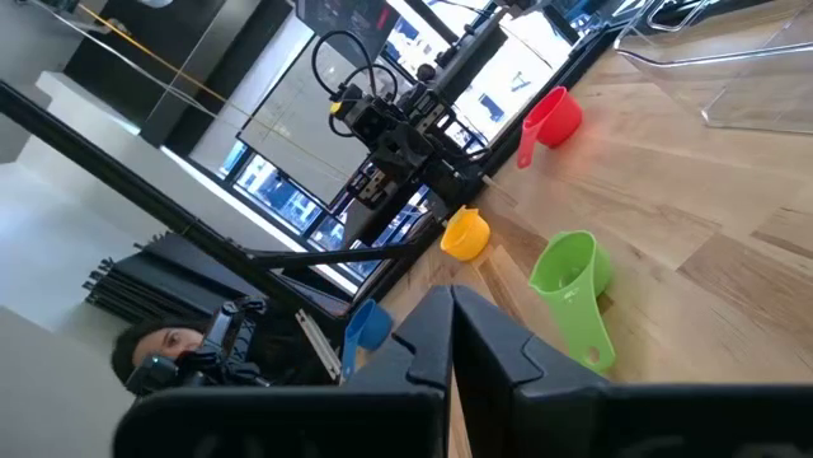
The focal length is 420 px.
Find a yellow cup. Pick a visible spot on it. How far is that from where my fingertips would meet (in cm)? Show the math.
Where the fingertips would meet: at (456, 301), depth: about 10.9 cm
Yellow cup: at (464, 241), depth: about 57.9 cm
Forward = object depth - fingertip depth = 57.9 - 10.9 = 47.0 cm
Right of the fingertips: about 5.7 cm
Down from the fingertips: about -0.4 cm
Total distance = sqrt(forward^2 + right^2 + down^2) = sqrt(47.0^2 + 5.7^2 + (-0.4)^2) = 47.3 cm
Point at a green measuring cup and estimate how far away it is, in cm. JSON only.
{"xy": [582, 280], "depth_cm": 32.0}
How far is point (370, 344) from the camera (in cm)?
66.3
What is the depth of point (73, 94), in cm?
312.6
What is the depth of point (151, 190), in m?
0.714
